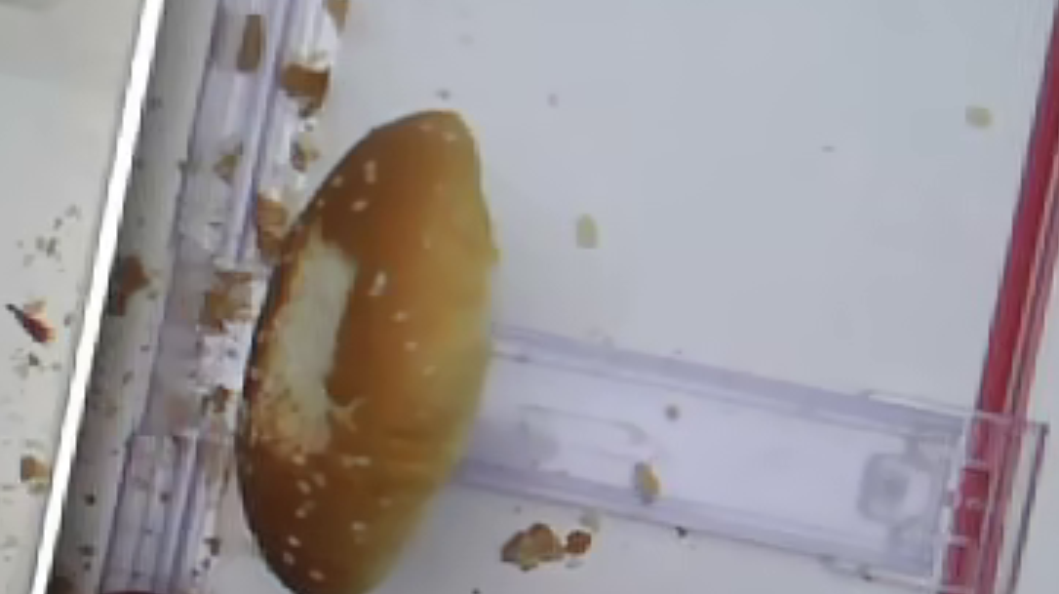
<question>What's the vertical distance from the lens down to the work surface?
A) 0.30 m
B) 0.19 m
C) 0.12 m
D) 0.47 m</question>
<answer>A</answer>
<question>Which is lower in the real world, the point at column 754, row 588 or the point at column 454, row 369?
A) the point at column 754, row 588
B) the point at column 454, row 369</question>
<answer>A</answer>
